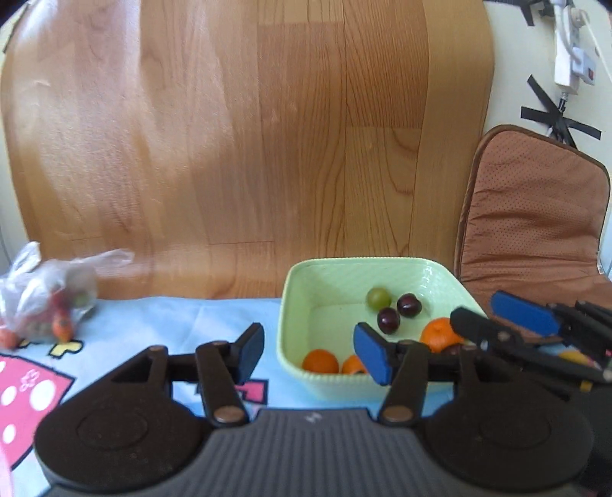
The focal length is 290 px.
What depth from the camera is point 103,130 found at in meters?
0.266

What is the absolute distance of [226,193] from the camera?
1.056ft

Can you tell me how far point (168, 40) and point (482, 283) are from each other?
1.636 feet

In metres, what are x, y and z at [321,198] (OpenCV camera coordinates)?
(0.010, -0.076, 0.333)

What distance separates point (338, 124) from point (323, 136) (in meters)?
0.021

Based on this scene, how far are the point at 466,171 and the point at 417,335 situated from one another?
21.5 cm

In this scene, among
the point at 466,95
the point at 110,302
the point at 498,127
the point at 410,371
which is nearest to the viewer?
the point at 410,371

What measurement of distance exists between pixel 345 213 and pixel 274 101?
6.21 inches

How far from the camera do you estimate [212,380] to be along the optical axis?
7.4 centimetres

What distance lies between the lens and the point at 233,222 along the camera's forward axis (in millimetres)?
344

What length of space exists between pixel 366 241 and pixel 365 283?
7.0 cm

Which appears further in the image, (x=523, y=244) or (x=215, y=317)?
(x=523, y=244)

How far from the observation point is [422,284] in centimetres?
30.7

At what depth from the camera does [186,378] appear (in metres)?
0.087

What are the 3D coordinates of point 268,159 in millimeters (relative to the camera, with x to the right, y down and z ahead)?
(-49, -114, 300)

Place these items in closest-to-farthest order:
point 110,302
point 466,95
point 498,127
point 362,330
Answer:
1. point 362,330
2. point 466,95
3. point 498,127
4. point 110,302

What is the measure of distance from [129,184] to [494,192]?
1.576ft

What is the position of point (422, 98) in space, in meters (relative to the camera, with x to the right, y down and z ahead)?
(0.119, -0.180, 0.257)

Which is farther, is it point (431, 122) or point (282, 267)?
point (282, 267)

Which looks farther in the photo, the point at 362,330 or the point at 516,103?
the point at 516,103

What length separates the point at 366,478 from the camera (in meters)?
0.040

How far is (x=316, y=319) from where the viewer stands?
0.989 feet

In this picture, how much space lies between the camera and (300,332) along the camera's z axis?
0.847ft
